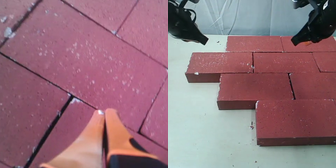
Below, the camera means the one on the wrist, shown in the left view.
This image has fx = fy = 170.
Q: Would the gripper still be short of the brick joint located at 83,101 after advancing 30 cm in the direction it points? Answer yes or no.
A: No.
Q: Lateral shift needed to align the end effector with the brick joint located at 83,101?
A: 3.3 cm to the left.
